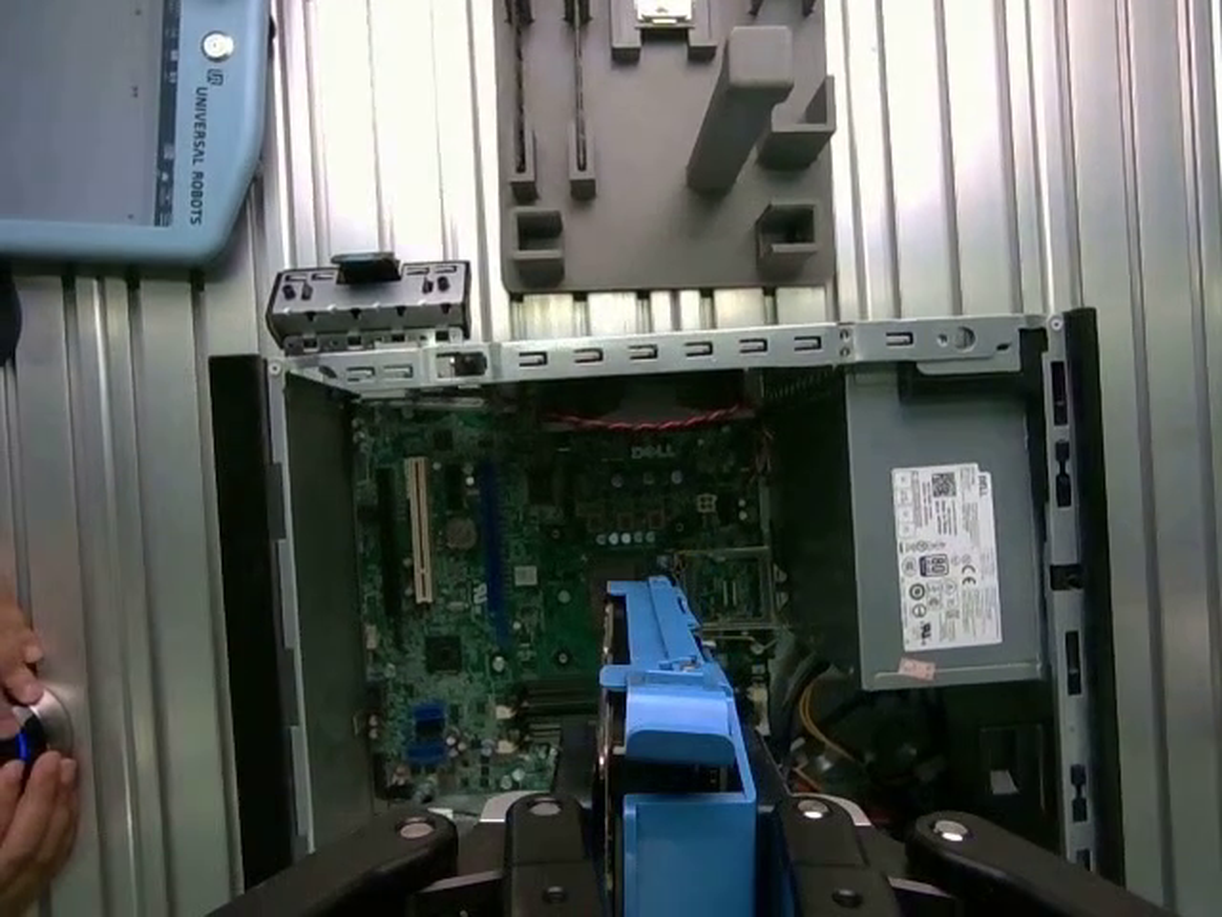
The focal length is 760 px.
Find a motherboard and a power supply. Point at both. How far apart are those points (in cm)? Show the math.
Motherboard: pixel (535, 554), depth ≈ 45.6 cm
Power supply: pixel (936, 554), depth ≈ 31.9 cm
Gap in the image plane ≈ 18.4 cm
Depth gap = 45.6 − 31.9 = 13.7 cm
Total distance = √(gap in the image plane² + depth gap²) = √(18.4² + 13.7²) = 22.9 cm
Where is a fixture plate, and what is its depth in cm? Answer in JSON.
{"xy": [650, 134], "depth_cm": 46.4}
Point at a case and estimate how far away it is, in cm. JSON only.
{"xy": [249, 574], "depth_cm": 29.8}
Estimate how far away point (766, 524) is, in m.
0.456
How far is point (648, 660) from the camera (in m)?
0.161
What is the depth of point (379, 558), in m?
0.453
